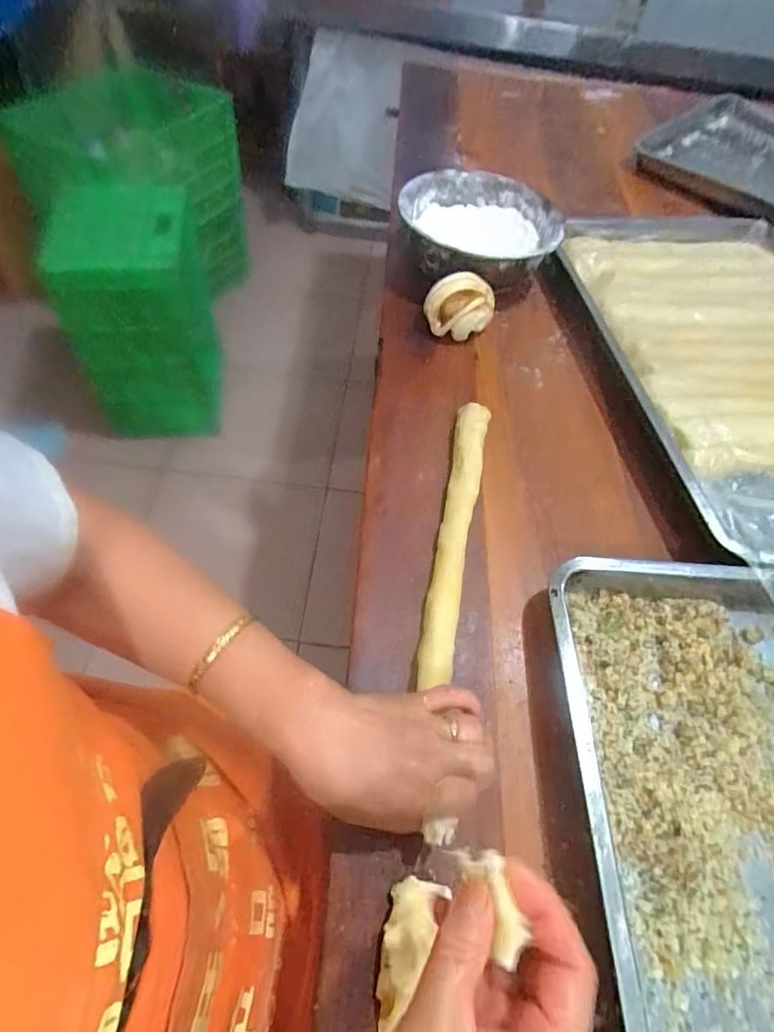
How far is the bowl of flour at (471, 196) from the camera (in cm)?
76.2
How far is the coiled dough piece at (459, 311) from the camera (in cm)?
68.4
